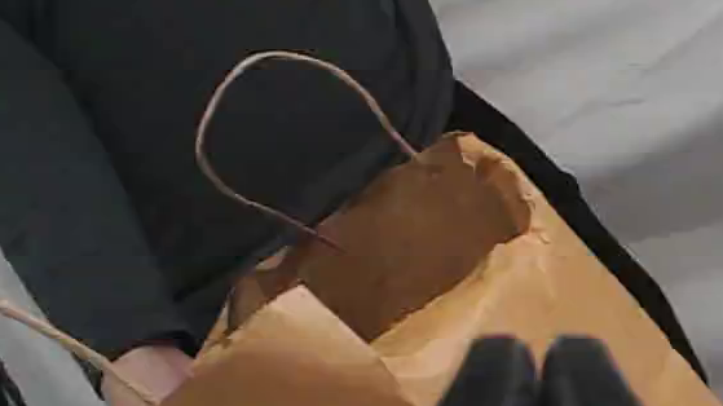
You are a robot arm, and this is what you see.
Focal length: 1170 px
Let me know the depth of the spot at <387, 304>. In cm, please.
54.4cm
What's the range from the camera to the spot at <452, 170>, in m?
0.521m
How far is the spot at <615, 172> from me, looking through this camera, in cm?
128.9cm
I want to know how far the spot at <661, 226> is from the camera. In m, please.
1.318m
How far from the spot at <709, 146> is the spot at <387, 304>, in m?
0.787m
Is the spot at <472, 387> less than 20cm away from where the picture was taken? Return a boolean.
true
